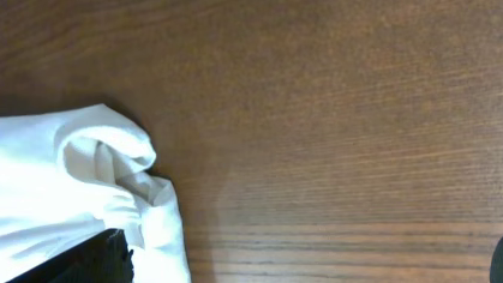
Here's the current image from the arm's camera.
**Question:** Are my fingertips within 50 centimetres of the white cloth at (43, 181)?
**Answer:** yes

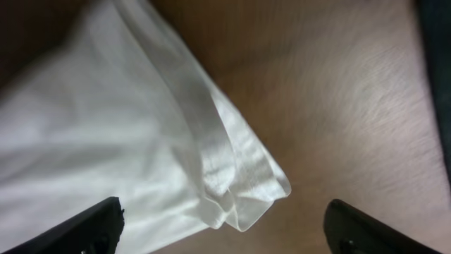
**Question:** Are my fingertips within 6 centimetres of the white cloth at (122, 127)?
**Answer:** no

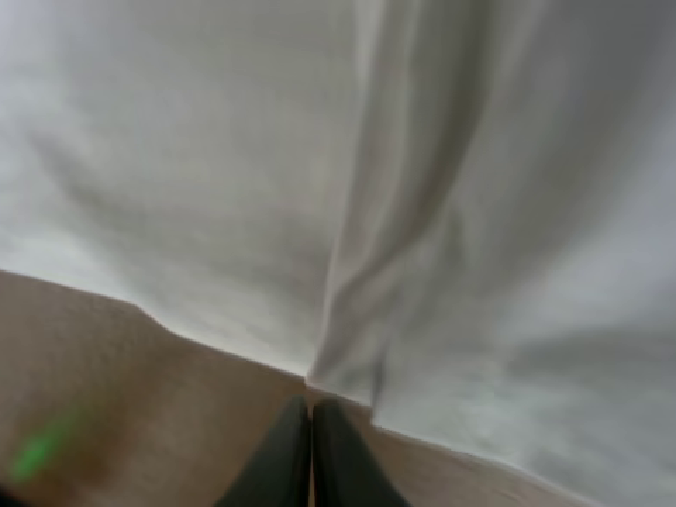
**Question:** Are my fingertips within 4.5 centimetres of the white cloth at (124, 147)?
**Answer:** no

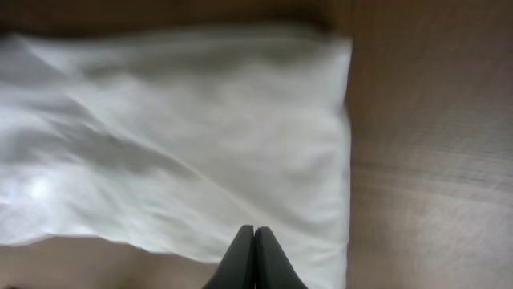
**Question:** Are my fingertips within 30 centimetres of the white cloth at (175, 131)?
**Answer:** yes

